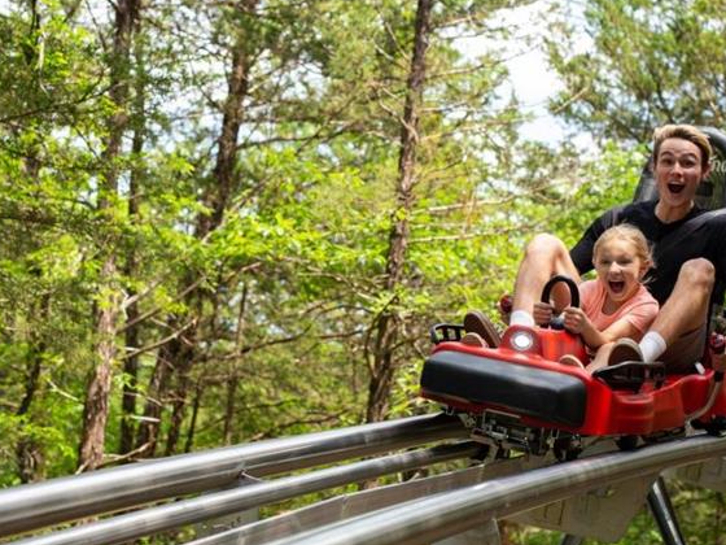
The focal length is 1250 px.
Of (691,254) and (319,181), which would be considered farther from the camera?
(319,181)

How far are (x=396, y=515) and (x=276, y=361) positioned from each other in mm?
14397

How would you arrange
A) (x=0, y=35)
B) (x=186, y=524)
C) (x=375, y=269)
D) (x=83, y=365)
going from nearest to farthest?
(x=186, y=524), (x=0, y=35), (x=83, y=365), (x=375, y=269)

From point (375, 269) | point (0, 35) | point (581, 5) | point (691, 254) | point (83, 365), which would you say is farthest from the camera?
point (581, 5)

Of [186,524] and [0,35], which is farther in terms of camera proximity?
[0,35]

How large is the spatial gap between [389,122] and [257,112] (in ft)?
6.96

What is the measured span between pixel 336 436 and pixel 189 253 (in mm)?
9260

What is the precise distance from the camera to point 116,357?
13.1 m

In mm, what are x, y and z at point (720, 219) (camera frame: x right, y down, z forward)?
(1459, -215, 5086)

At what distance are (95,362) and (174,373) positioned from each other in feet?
18.0

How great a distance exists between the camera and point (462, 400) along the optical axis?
4187 millimetres

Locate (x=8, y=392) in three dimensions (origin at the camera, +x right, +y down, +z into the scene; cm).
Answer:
(-445, 150, 1569)

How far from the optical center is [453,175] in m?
14.7

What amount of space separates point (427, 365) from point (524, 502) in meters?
1.03

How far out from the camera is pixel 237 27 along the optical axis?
1487 centimetres

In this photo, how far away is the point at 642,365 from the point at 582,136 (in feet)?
49.3

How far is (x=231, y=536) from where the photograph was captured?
9.32 feet

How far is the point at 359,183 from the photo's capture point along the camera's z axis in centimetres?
1426

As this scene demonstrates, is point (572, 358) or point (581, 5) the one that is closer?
point (572, 358)

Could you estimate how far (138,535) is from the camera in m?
2.90

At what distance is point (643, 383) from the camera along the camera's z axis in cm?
434

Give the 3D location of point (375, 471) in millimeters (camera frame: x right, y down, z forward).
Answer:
(37, 592, 3731)

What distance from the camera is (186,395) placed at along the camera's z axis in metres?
17.1
